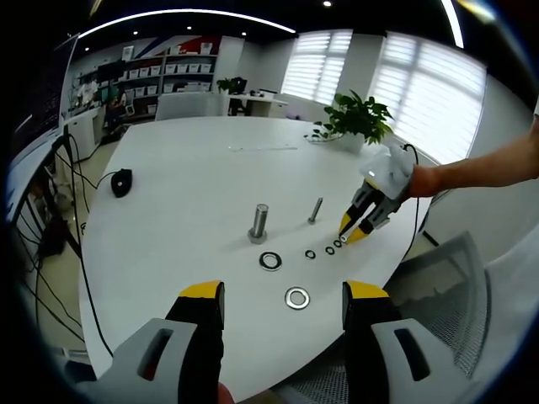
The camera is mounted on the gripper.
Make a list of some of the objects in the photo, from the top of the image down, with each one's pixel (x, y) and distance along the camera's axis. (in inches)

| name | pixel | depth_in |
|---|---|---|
| white office chair | [175, 105] | 32.5 |
| green potted plant | [354, 121] | 33.5 |

